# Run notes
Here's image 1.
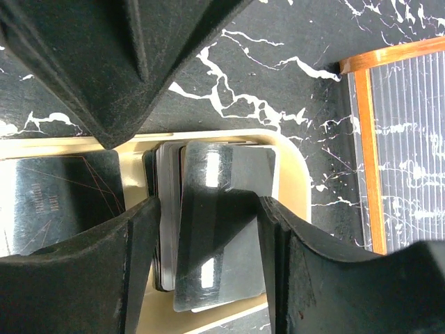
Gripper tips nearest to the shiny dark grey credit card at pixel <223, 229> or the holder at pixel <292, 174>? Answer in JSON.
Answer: {"value": "shiny dark grey credit card"}
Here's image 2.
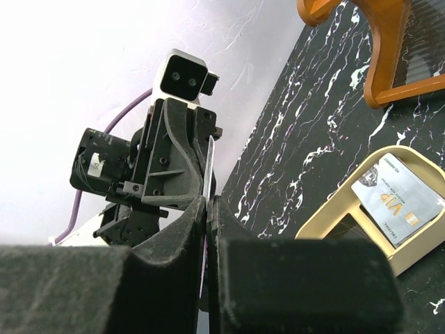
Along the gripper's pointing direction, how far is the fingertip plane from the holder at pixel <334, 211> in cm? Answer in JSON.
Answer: {"value_cm": 10}
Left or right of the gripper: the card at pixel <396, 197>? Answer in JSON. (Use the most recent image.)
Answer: {"value": "right"}
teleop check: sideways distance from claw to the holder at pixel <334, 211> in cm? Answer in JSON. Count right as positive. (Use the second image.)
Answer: {"right_cm": 15}
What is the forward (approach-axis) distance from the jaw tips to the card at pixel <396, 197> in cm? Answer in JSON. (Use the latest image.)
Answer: {"value_cm": 6}
